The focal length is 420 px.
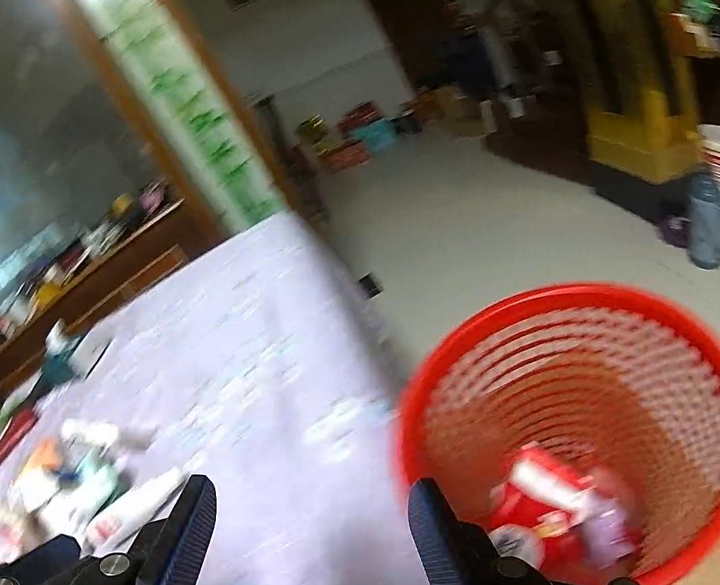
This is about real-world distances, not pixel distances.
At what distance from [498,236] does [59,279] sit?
6.072ft

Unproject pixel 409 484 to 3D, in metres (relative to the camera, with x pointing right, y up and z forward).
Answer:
(0.027, -0.094, 0.190)

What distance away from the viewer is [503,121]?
293.6cm

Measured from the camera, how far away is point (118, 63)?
0.971 meters

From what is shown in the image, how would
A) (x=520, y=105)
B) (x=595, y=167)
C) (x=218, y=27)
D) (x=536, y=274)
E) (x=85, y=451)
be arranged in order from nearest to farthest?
(x=85, y=451), (x=536, y=274), (x=595, y=167), (x=520, y=105), (x=218, y=27)

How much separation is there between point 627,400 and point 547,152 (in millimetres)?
2517

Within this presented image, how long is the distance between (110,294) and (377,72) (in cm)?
416.1

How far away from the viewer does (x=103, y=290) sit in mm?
1126

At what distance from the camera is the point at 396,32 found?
161.45 inches

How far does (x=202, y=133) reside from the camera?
1205mm

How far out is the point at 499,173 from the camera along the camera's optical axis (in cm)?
256.9

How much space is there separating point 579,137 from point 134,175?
7.245 feet

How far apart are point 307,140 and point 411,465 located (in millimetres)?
4467

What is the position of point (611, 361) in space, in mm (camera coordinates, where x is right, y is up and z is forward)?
(183, -40, 257)

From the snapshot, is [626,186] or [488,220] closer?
[626,186]

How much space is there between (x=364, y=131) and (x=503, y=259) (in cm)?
290.4

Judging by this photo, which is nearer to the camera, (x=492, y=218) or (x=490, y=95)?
(x=492, y=218)

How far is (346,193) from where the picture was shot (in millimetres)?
3384

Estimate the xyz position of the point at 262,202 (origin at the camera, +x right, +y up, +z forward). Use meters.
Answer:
(-0.319, 0.311, 1.361)

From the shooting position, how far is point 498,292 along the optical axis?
1590 millimetres

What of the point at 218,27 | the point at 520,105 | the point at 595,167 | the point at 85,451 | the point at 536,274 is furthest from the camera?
the point at 218,27

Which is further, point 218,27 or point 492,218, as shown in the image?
point 218,27

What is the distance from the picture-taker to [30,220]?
1.176 m
